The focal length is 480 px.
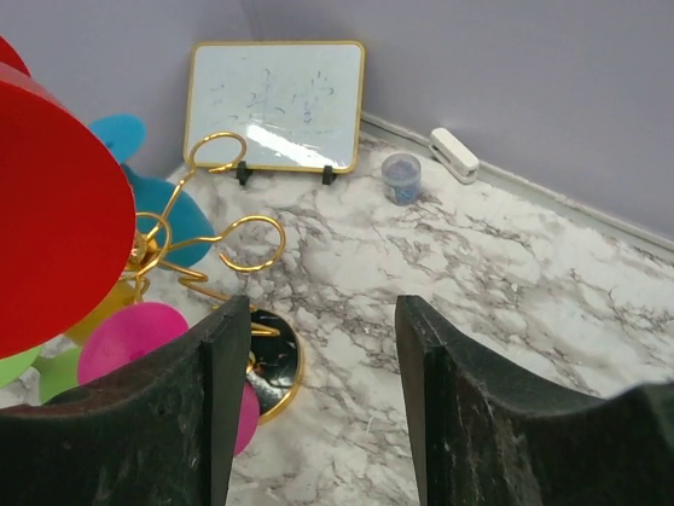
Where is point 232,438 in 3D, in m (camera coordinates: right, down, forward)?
(-0.026, 0.047, 0.121)

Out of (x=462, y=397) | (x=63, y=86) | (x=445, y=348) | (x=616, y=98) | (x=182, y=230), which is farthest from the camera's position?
(x=63, y=86)

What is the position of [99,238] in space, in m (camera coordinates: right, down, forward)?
(-0.070, -0.004, 0.142)

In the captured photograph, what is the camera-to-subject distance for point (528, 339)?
589 millimetres

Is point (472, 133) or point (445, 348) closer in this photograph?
point (445, 348)

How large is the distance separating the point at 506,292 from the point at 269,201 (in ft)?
1.28

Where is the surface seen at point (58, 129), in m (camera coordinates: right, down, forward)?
(-0.071, -0.032, 0.121)

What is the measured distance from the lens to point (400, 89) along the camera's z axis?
0.77m

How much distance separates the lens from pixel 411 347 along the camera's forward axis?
12.2 centimetres

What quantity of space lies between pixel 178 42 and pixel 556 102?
1.955 ft

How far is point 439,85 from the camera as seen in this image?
709 mm

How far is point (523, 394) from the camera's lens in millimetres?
73

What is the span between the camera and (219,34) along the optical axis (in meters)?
0.84

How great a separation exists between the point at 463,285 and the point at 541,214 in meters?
0.17

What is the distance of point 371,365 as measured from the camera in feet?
1.97

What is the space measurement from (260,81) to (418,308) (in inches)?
28.85

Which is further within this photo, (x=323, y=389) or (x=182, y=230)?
(x=323, y=389)

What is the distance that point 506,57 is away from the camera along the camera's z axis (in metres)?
0.60

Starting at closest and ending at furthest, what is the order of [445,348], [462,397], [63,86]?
[462,397] → [445,348] → [63,86]

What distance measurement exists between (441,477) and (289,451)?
1.675 feet

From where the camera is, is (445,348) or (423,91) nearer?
(445,348)

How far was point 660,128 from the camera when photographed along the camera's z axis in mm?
543

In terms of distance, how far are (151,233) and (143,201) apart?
0.10 meters
